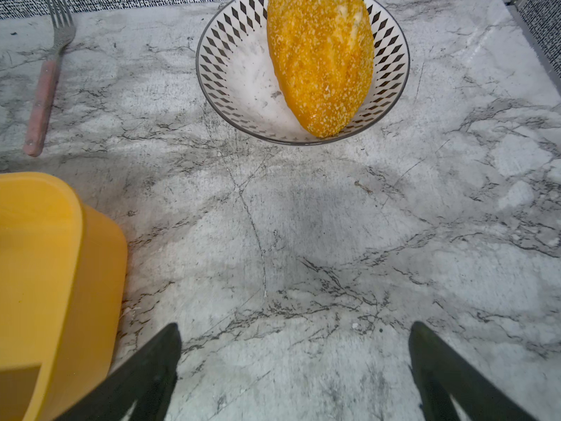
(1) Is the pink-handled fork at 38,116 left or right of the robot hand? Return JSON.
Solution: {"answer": "left"}
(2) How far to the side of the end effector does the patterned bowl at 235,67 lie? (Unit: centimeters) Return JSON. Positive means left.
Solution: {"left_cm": 7.0}
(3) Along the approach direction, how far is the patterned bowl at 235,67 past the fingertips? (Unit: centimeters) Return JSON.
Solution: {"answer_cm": 23.8}
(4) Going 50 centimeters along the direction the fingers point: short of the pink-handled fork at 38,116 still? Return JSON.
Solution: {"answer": false}
